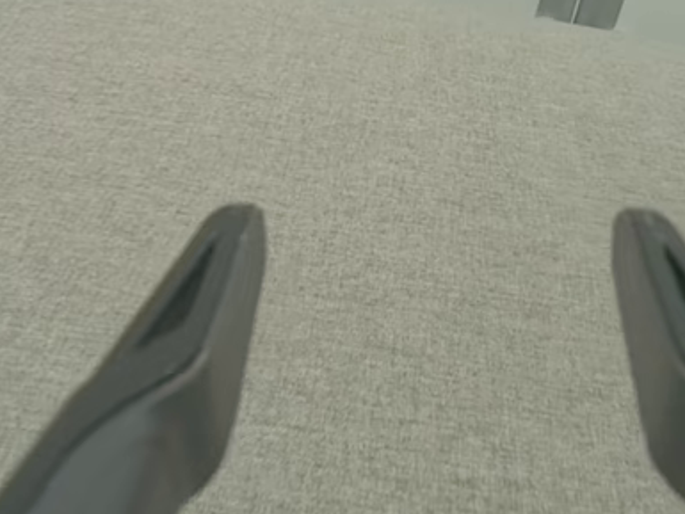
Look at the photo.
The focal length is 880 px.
Operator: Find the distance between the point at (173, 457) and the camera. (Unit: centimetres) Answer in a sentence.
Robot: The depth of the point at (173, 457) is 8.2 cm.
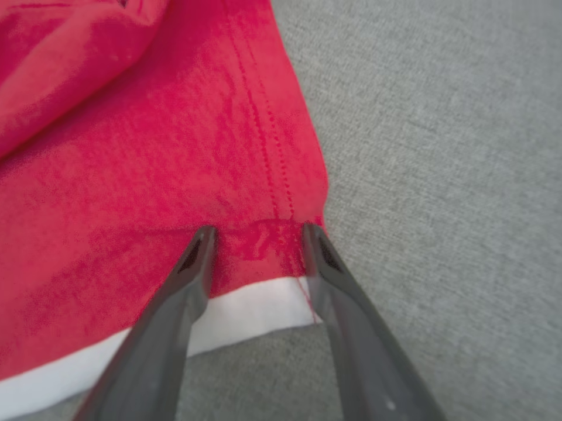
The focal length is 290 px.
Operator: Find the distance between the point at (383, 234) and the camera. (Unit: centimetres) Answer in a sentence.
Robot: The depth of the point at (383, 234) is 9.6 cm.
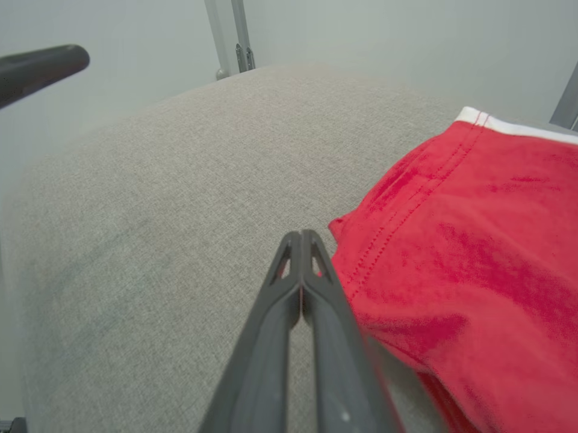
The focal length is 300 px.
Operator: Find the distance between the point at (266, 55) and the camera. (Unit: centimetres) Answer in a sentence.
Robot: The depth of the point at (266, 55) is 107.6 cm.
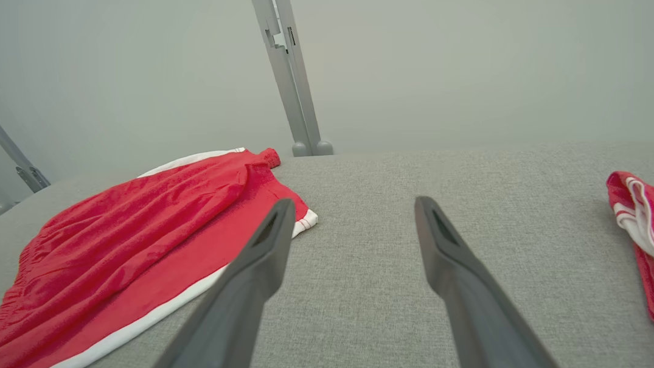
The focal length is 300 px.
Operator: Find the distance between the shorts at (136, 233) and the camera. (Unit: centimetres) Answer in a sentence.
Robot: The depth of the shorts at (136, 233) is 34.3 cm.
